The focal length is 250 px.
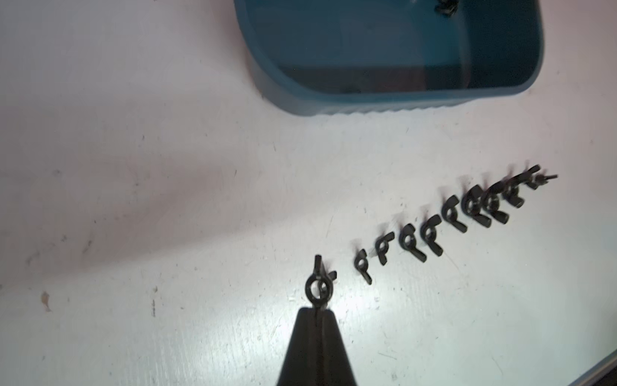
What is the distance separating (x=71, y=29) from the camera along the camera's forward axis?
0.16m

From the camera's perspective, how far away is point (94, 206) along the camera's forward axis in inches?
6.30

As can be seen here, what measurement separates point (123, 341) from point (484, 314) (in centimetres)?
30.6

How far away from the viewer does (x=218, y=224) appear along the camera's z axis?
18.0cm

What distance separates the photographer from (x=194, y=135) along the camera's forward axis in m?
0.18

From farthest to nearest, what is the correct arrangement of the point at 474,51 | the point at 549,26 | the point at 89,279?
1. the point at 549,26
2. the point at 474,51
3. the point at 89,279

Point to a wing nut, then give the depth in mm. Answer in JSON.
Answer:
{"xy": [318, 272], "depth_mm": 195}

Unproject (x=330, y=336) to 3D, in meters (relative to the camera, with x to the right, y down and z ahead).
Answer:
(0.007, 0.041, 0.079)

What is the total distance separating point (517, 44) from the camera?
215mm

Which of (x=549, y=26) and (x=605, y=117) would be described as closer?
(x=549, y=26)

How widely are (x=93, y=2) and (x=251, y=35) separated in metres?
0.12

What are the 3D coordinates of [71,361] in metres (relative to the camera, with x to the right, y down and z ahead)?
(-0.140, 0.093, 0.156)

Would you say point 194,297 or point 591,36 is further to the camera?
point 591,36

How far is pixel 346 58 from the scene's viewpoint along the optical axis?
0.686 ft

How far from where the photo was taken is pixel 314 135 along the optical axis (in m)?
0.20

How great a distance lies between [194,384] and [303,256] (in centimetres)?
10.5

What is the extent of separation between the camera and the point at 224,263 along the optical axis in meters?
0.18

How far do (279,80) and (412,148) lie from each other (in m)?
0.15
